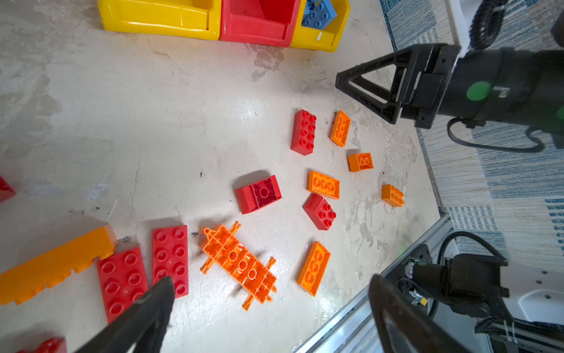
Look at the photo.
Question: Rotate the picture 90 degrees clockwise: which edge, bottom or top, is the yellow bin near [173, 17] now closer to?
Answer: Top.

Question: To set a cup down right next to the yellow bin near [173, 17], which side of the image should it go on, right or left?
Answer: Left.

